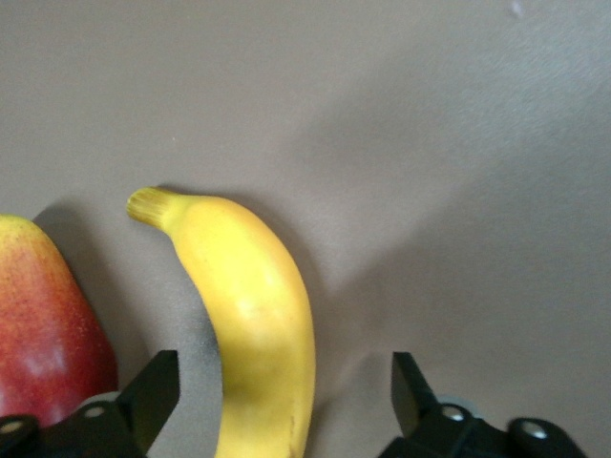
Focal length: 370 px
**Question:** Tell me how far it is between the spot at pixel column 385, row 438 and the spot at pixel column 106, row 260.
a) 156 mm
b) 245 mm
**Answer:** a

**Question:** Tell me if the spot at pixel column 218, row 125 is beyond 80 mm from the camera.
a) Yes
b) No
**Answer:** a

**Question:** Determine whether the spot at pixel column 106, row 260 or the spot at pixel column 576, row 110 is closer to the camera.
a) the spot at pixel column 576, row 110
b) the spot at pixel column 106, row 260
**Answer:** a

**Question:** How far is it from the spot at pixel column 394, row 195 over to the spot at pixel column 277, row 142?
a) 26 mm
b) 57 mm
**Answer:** b

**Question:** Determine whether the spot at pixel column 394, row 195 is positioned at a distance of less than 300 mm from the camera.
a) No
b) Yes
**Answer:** b

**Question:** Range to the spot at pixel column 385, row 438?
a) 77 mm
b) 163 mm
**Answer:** b

